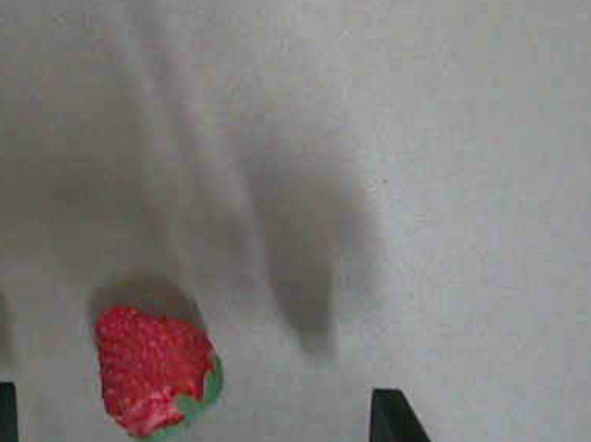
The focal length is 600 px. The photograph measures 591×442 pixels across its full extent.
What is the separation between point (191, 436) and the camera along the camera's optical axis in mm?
178

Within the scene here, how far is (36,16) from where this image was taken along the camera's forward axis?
0.138 m

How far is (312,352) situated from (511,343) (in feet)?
0.194

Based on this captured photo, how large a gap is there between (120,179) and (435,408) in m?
0.116

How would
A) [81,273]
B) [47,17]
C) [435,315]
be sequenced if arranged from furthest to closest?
[435,315] → [81,273] → [47,17]

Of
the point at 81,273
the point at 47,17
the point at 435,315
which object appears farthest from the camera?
the point at 435,315

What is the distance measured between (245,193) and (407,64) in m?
0.053

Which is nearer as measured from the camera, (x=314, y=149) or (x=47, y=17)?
(x=47, y=17)

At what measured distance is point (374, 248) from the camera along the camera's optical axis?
0.170 m

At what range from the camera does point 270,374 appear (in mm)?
177

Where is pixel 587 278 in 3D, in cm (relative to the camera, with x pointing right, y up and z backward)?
(8.4, -1.6, -18.3)

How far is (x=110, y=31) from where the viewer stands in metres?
0.142

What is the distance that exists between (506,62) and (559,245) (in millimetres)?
55

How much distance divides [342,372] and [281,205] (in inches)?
2.15

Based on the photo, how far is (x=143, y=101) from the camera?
0.486ft

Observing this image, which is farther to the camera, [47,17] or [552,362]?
[552,362]

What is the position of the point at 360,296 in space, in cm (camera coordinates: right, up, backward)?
(1.8, -2.1, -17.4)

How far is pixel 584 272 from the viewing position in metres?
0.182

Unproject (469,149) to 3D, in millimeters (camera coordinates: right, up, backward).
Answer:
(46, 19, -166)

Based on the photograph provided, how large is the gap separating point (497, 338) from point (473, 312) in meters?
0.012

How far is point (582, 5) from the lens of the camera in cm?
15.9

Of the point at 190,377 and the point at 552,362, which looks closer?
the point at 190,377

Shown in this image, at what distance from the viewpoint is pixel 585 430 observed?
0.653 ft
